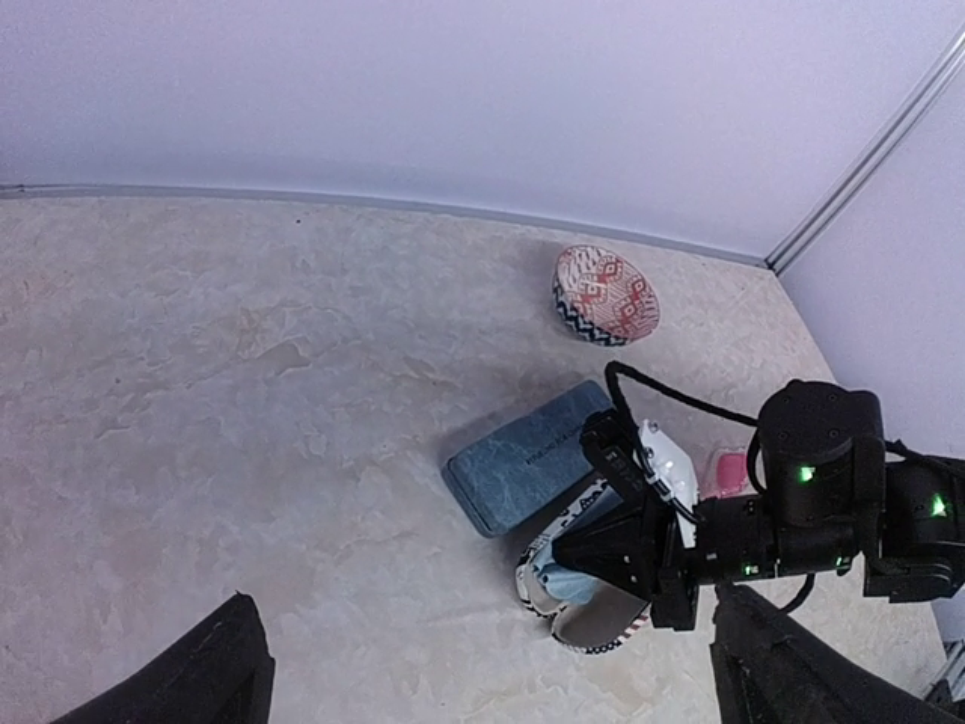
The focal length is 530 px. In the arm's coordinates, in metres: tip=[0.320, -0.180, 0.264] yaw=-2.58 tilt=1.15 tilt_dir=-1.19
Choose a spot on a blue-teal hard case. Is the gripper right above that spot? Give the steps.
Blue-teal hard case: at (528, 456)
Going straight down, the gripper lands at: (339, 681)
Gap right in the picture ≈ 0.120 m
Gap up in the picture ≈ 0.166 m
Picture right, in the arm's axes = (cos(yaw), sin(yaw)) = (cos(-2.58), sin(-2.58)) = (-0.846, -0.533)
Picture up, in the arm's axes = (-sin(yaw), cos(yaw)) = (0.533, -0.846)
Move = gap right × picture right + gap up × picture up = 0.120 × (-0.846, -0.533) + 0.166 × (0.533, -0.846) = (-0.013, -0.204) m
New position = tip + move = (0.320, -0.180) + (-0.013, -0.204) = (0.307, -0.384) m
Distance to move = √((-0.013)² + (-0.204)²) = 0.204 m
Lined up (within 0.02 m)? 0.204 ≥ 0.02, so no
